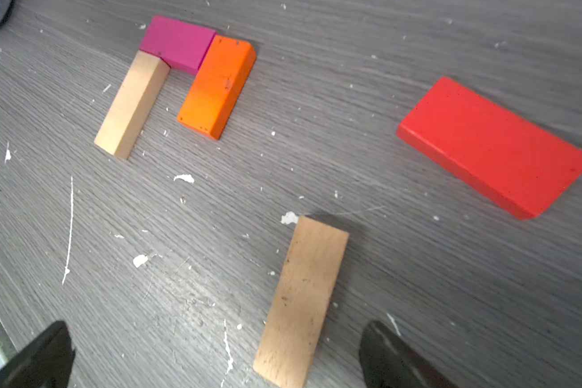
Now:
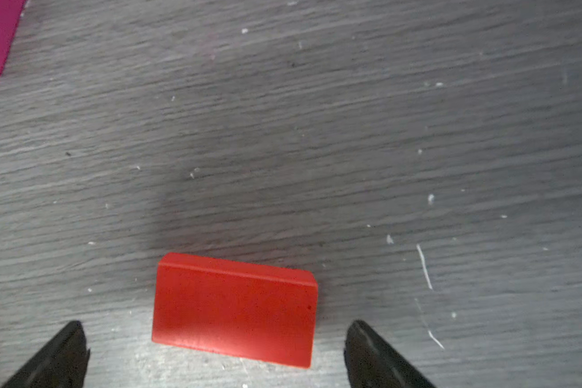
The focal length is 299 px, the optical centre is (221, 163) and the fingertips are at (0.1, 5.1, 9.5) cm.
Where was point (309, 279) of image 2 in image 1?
out of view
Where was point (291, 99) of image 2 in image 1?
out of view
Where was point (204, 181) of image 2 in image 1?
[505, 54]
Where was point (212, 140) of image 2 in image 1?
[533, 27]
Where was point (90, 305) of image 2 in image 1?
[345, 96]
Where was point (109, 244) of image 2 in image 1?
[387, 63]
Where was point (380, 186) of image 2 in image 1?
out of view
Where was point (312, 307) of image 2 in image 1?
[576, 171]
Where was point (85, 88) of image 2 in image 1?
out of view
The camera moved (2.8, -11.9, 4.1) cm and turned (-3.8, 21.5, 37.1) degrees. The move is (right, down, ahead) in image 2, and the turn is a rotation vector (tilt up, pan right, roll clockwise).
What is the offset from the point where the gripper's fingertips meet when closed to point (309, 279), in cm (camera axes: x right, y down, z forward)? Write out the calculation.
Match in image 1: out of view, so can't triangulate
Depth by eye ~ 11.0 cm
Right of the camera ~ 3.2 cm
Down from the camera ~ 4.0 cm
From the fingertips = (right, down, depth) - fingertips = (3.2, 4.0, 11.0) - (0.1, 5.1, 9.5) = (3.1, -1.1, 1.5) cm
Would the fingertips close on that exact spot? no
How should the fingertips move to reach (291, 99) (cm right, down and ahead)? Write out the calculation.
Match in image 1: out of view, so can't triangulate
Depth by eye ~ 12.2 cm
Right of the camera ~ 2.9 cm
Down from the camera ~ -2.4 cm
From the fingertips = (right, down, depth) - fingertips = (2.9, -2.4, 12.2) - (0.1, 5.1, 9.5) = (2.8, -7.5, 2.7) cm
Would the fingertips close on that exact spot? no
